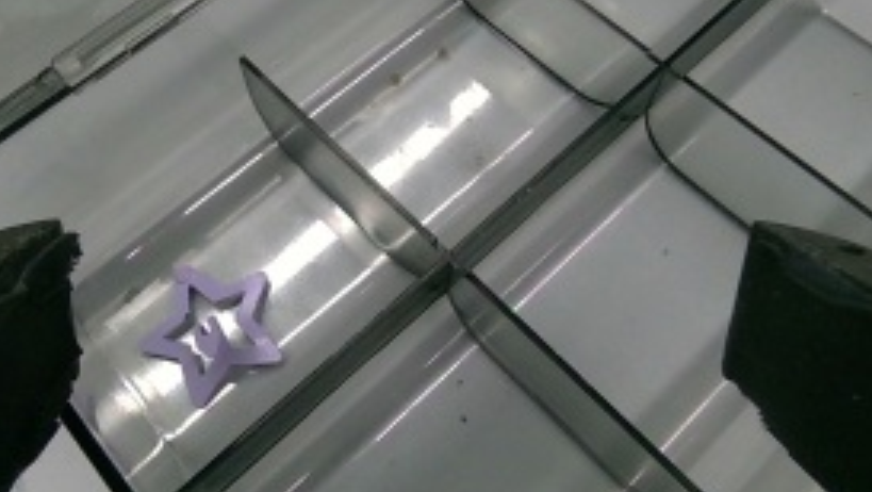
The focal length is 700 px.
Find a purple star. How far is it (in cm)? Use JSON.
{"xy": [228, 359], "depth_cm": 14.1}
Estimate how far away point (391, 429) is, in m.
0.134
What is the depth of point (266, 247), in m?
0.150
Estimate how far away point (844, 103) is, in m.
0.158
